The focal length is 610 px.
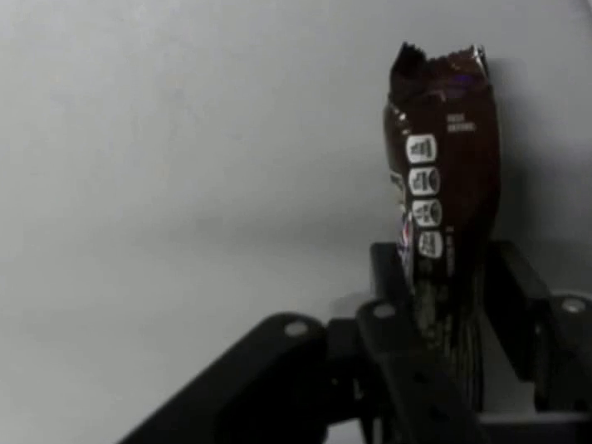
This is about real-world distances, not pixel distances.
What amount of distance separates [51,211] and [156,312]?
0.05 metres

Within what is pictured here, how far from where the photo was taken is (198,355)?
21.5 centimetres

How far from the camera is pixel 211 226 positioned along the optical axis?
8.01 inches

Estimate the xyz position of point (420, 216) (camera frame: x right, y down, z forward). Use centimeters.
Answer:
(3.2, -0.1, 15.3)

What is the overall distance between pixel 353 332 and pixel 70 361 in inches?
5.21

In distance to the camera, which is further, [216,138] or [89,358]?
[89,358]

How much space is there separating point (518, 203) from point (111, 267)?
0.447 feet

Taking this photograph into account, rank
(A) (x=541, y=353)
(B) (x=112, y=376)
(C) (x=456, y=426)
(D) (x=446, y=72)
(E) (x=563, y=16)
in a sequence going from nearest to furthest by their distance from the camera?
(C) (x=456, y=426) → (A) (x=541, y=353) → (D) (x=446, y=72) → (E) (x=563, y=16) → (B) (x=112, y=376)

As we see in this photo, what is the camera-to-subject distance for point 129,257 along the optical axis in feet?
0.69

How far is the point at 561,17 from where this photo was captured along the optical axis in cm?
17.3

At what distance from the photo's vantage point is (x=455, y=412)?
0.09 metres

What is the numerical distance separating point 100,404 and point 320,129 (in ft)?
0.42

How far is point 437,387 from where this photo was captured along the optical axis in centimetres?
9.6

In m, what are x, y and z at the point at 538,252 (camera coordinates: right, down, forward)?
(0.078, 0.010, 0.191)

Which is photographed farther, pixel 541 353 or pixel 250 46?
pixel 250 46

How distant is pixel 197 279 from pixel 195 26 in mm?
82

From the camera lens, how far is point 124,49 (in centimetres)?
19.1

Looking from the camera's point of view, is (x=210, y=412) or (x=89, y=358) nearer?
(x=210, y=412)

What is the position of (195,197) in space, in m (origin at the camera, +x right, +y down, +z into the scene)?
(-0.033, -0.008, 0.201)

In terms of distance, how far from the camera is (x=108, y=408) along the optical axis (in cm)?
22.4

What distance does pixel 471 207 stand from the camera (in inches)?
5.98

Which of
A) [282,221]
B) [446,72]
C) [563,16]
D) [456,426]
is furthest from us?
[282,221]

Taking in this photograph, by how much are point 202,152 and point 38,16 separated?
0.208 feet
